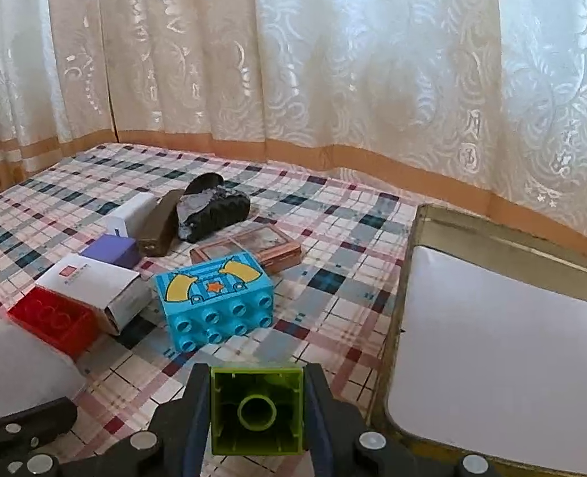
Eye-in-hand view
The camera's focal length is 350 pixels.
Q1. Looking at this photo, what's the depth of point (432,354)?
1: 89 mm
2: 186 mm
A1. 2: 186 mm

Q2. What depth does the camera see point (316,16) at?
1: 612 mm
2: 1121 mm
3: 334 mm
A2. 3: 334 mm

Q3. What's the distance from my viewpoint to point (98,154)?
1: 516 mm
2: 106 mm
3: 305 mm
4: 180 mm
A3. 1: 516 mm

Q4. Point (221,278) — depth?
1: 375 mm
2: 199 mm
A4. 2: 199 mm

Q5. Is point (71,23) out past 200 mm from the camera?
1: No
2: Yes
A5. 2: Yes

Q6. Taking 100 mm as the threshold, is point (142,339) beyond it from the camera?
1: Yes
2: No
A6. 1: Yes

